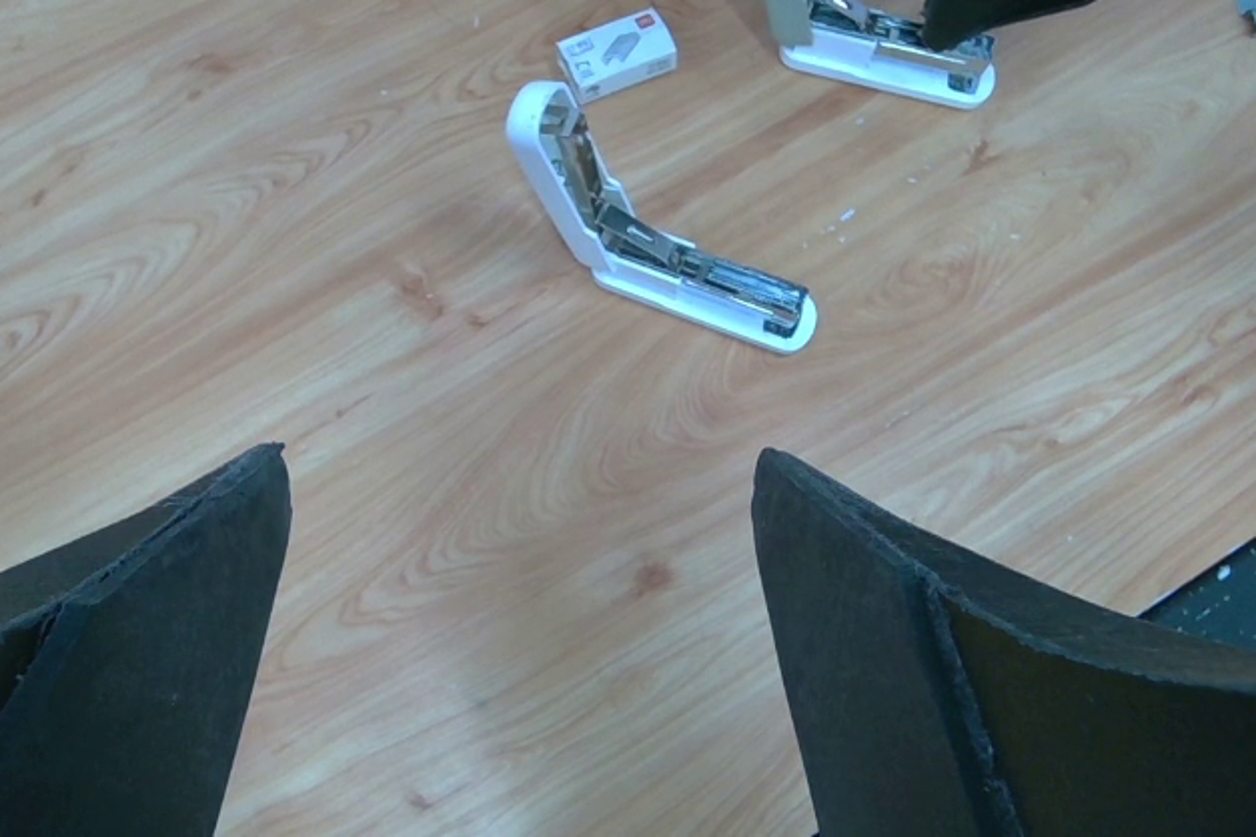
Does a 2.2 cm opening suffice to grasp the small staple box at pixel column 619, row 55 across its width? no
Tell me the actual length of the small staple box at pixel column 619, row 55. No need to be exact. ~6 cm
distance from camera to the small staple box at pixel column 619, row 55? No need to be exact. ~43 cm
